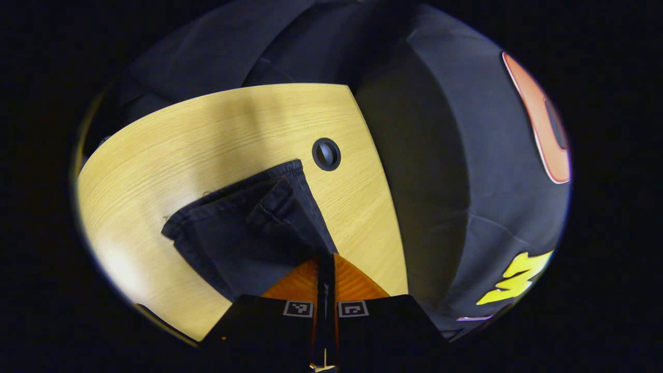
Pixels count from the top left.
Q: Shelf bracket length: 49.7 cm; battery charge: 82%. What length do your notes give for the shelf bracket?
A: 49.7 cm
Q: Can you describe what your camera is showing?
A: A wide-angle view shows a dark folded denim garment on a light wooden table, with an orange and black gripper at the bottom and black fabric with colourful lettering or shapes behind.
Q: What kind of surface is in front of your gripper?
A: It is a light wood-grain tabletop with a small round black fitting in it.
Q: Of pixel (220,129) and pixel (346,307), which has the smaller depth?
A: pixel (346,307)
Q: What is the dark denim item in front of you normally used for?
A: Being worn as clothing
